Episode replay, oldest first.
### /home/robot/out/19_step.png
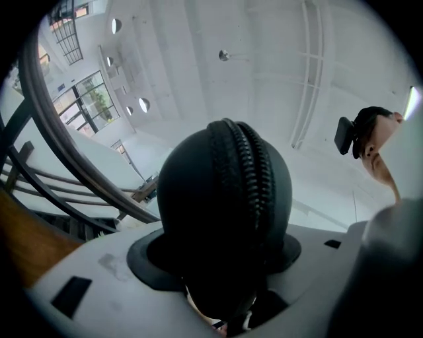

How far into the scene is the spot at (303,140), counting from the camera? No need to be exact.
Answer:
1.6 meters
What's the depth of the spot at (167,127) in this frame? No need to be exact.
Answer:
3.6 meters
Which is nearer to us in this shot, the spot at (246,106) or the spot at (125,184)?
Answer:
the spot at (125,184)
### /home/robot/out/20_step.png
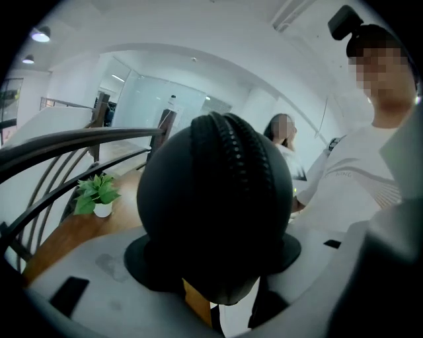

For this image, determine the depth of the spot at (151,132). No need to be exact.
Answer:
0.8 meters
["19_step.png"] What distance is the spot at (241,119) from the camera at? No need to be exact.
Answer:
2.4 meters
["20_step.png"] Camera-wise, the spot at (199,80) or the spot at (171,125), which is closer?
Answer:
the spot at (171,125)
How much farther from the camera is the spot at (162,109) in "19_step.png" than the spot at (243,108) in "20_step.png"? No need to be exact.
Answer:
1.1 meters
